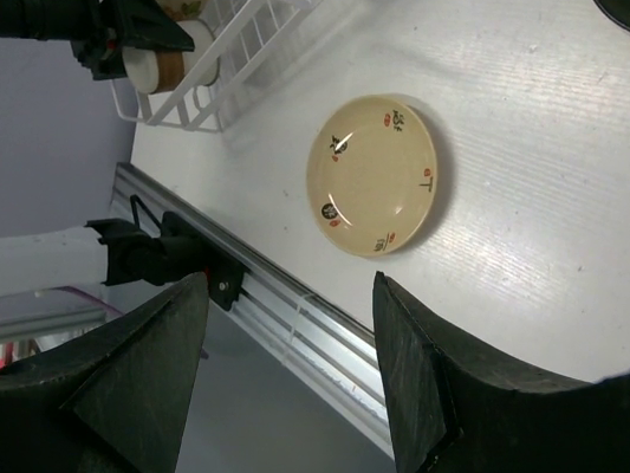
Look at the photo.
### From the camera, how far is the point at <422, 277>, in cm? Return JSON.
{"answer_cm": 42}

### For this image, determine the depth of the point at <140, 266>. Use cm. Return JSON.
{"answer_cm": 56}

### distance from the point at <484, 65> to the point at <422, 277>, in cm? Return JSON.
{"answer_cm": 19}

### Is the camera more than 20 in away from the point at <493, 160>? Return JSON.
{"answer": false}

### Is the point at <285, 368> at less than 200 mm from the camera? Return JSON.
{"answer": false}

